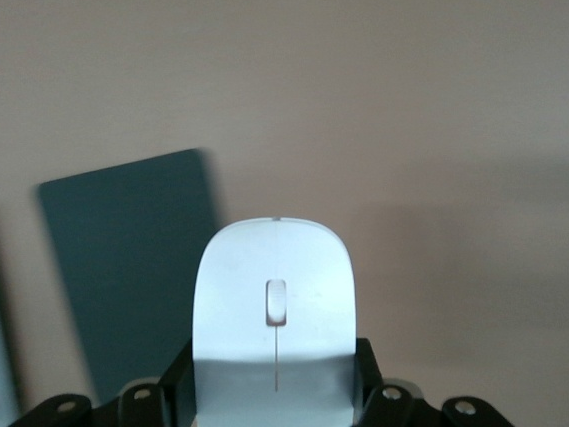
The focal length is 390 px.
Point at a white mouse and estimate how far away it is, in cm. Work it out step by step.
Location: (275, 331)
Edge pixels: (193, 338), (355, 338)
Size in pixels = 355 - 193 = 162 px
Physical size ≈ 5.5 cm
Depth = focal length · physical size / size in pixels = 390 · 5.5 / 162 = 13.2 cm
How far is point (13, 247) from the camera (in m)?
0.330
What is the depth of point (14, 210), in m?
0.323
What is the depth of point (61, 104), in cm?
29.7
